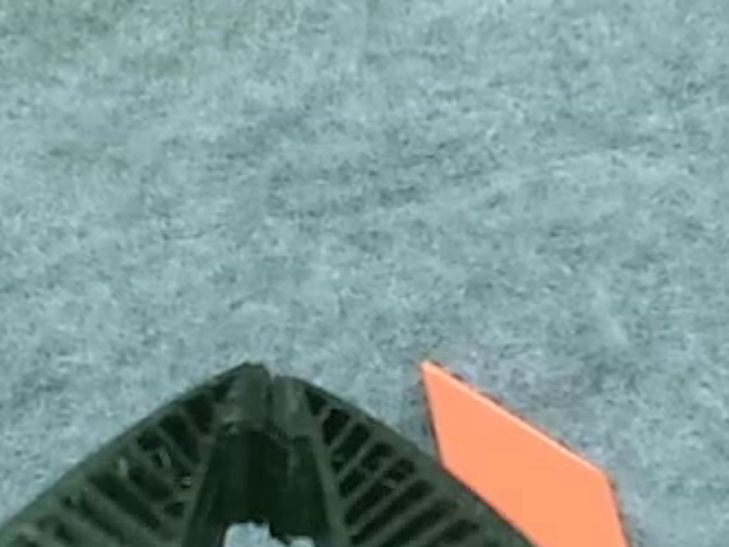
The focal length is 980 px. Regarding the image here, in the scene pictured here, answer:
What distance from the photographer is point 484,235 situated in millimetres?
179

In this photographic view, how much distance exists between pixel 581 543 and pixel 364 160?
0.247 ft

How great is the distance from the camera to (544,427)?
17.2cm

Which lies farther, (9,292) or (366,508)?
(9,292)

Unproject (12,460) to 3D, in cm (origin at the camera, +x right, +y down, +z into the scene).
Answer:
(-6.2, 3.3, 17.4)

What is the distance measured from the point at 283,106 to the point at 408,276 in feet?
0.133

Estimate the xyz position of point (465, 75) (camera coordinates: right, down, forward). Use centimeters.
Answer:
(1.9, -3.8, 18.5)

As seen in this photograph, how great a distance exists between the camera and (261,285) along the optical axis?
17.9 cm

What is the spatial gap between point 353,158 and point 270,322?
3.4cm

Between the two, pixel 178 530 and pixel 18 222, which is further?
pixel 18 222

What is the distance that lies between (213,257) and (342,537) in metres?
0.090

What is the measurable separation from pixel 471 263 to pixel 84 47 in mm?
86

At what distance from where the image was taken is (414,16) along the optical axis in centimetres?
18.8

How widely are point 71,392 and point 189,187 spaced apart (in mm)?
43

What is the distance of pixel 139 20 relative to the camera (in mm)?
190

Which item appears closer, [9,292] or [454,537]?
[454,537]

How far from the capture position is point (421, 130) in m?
0.183

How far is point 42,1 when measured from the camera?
0.629 ft

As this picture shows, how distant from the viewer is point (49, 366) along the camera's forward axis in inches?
6.97

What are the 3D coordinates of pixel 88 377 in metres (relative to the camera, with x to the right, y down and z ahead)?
(-0.049, 0.018, 0.176)

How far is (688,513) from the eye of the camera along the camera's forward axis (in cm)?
16.7
